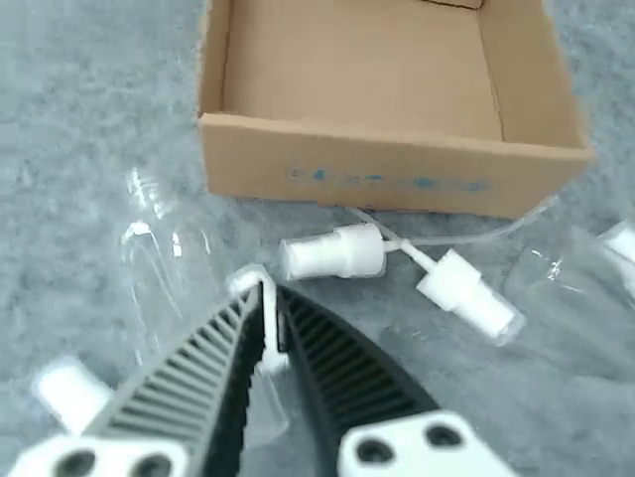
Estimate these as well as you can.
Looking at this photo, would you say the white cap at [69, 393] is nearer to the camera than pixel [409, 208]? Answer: yes
